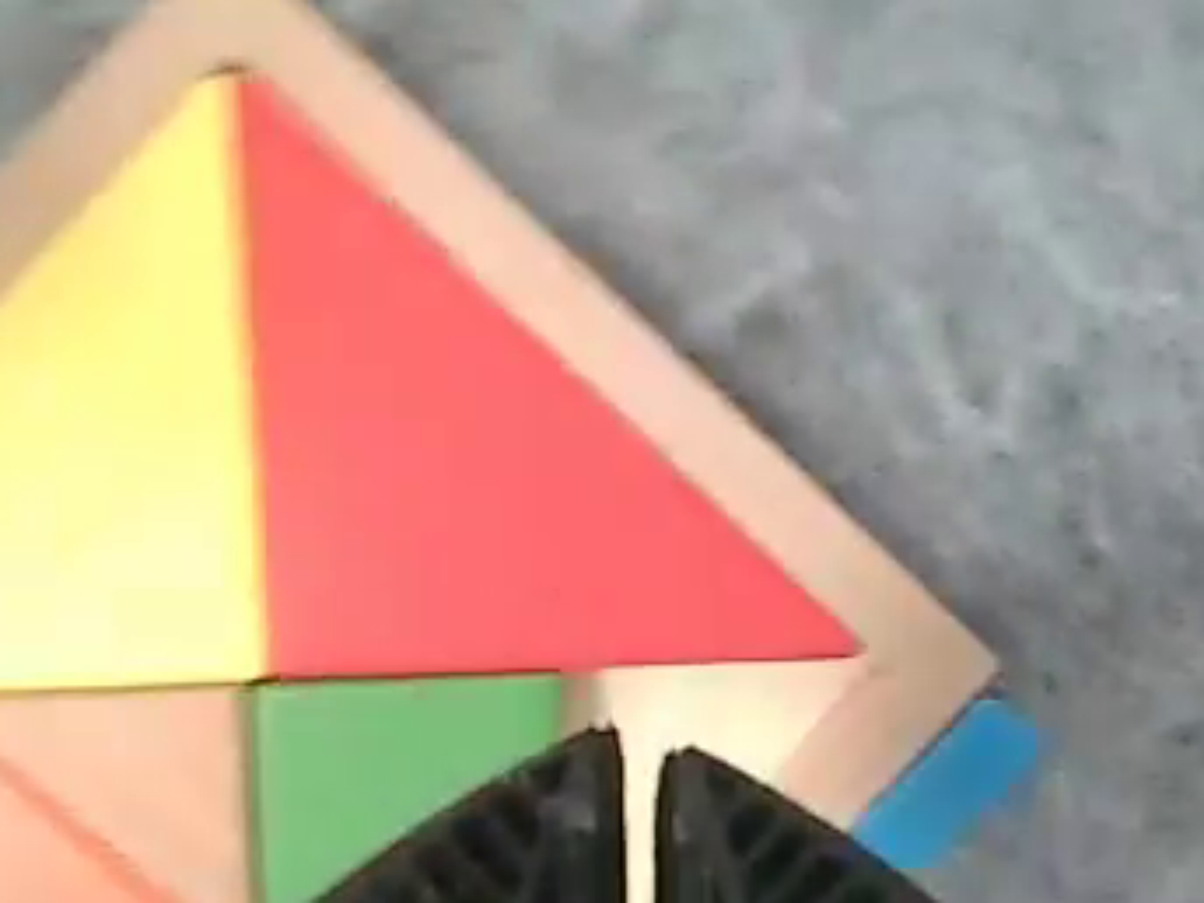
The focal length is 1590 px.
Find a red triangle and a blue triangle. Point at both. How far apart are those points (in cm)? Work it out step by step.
Red triangle: pixel (467, 516), depth: about 18.2 cm
Blue triangle: pixel (988, 750), depth: about 19.2 cm
Gap across the image: about 6.8 cm
Depth gap = 19.2 - 18.2 = 1.0 cm
Distance = sqrt(gap across the image^2 + depth gap^2) = sqrt(6.8^2 + 1.0^2) = 6.9 cm
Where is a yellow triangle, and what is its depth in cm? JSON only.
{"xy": [40, 530], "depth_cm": 17.8}
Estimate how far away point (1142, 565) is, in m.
0.200
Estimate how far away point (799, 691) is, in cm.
19.4
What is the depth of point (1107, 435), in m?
0.199
